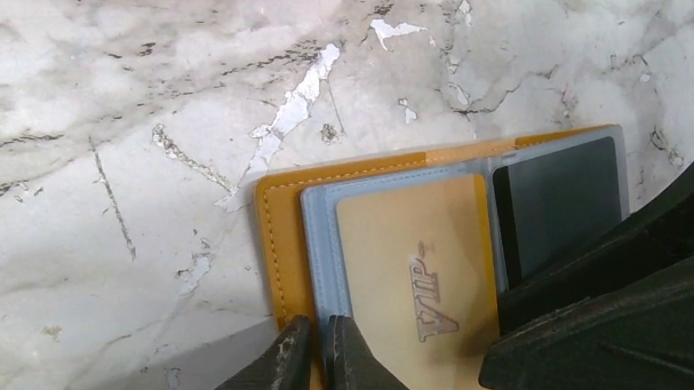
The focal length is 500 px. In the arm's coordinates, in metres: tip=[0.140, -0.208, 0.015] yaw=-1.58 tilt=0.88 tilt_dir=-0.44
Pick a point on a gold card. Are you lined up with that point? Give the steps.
Gold card: pixel (417, 252)
Where the gripper would land, going straight down: (310, 321)
Error right in the picture ≈ 0.033 m
Error up in the picture ≈ 0.021 m
Picture right, in the arm's axes = (cos(yaw), sin(yaw)) = (cos(-1.58), sin(-1.58)) = (-0.009, -1.000)
Picture up, in the arm's axes = (-sin(yaw), cos(yaw)) = (1.000, -0.009)
Move = error right * picture right + error up * picture up = 0.033 * (-0.009, -1.000) + 0.021 * (1.000, -0.009) = (0.021, -0.033) m
Goal = tip + move = (0.140, -0.208) + (0.021, -0.033) = (0.161, -0.241) m
Length of the move = sqrt(0.021^2 + (-0.033)^2) = 0.039 m
Lined up (within 0.02 m)? 0.039 >= 0.02, so no
